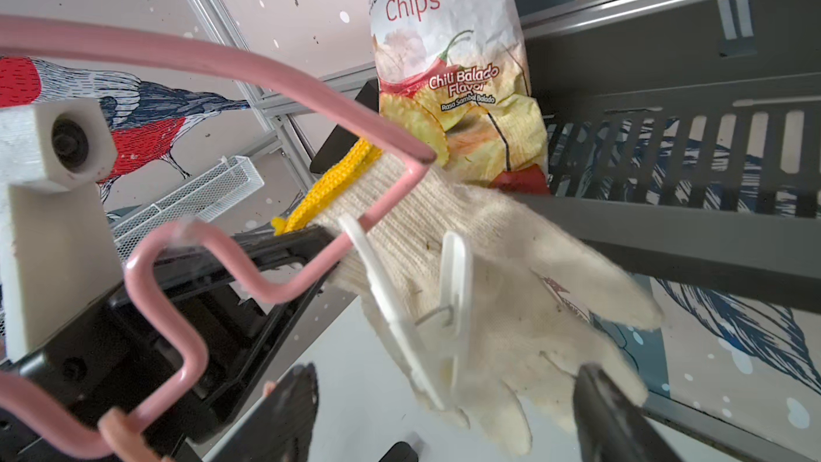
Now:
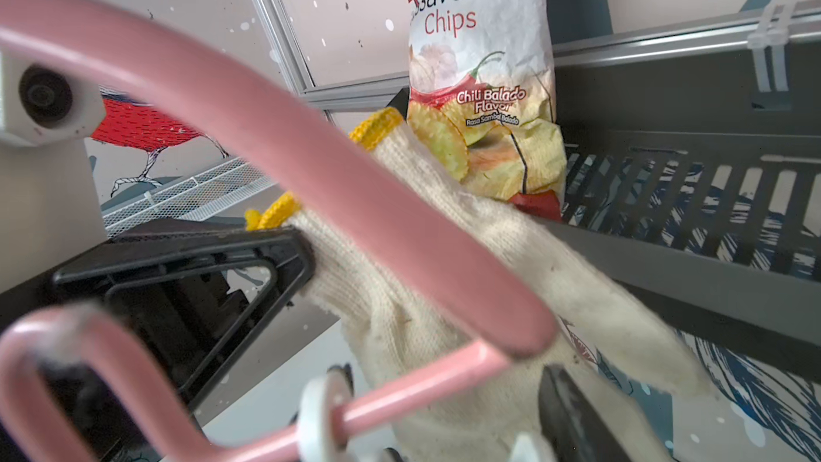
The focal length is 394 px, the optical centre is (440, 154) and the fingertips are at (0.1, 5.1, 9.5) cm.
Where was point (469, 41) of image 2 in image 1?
[435, 24]
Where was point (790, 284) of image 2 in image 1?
[778, 224]
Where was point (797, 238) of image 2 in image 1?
[777, 177]
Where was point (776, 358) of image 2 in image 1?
[776, 296]
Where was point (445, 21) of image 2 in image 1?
[408, 6]
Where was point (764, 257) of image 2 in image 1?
[748, 201]
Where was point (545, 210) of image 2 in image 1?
[531, 185]
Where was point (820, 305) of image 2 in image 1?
[808, 240]
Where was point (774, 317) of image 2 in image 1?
[766, 256]
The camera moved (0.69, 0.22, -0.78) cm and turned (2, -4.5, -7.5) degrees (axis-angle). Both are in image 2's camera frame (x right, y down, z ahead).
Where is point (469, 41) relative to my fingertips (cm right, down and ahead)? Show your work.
Match in image 1: (435, 24)
Lens distortion: small, but non-square pixels can throw off triangulation
Depth by eye ≈ 25.7 cm
Right of the camera ≈ 1.9 cm
Down from the camera ≈ -6.9 cm
Offset = (right, down, depth) − fingertips = (1.9, -6.9, 25.7) − (0.1, 5.1, 9.5) = (1.8, -12.0, 16.2) cm
Would the fingertips close on that exact spot? no
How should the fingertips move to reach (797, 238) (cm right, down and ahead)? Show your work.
Match in image 1: (777, 177)
Lens distortion: small
Corrected for the turn = (777, 177) rotated by (-2, 4.5, 7.5) degrees = (829, 243)
Shift in x = 829 − 797 = 32 px
Pixels from centre = 829 − 440 = 389 px
Depth = (focal length × move right − pixels from centre × move ahead) / shift = (394 × 0.69 − 389 × (-0.78)) / 32 = (271.86 − (-303.42)) / 32 = 575.28 / 32 = 18.0 cm
Right of the camera ≈ 16.3 cm
Down from the camera ≈ 3.6 cm
Offset = (right, down, depth) − fingertips = (16.3, 3.6, 18.0) − (0.1, 5.1, 9.5) = (16.2, -1.5, 8.5) cm
Would the fingertips close on that exact spot? no
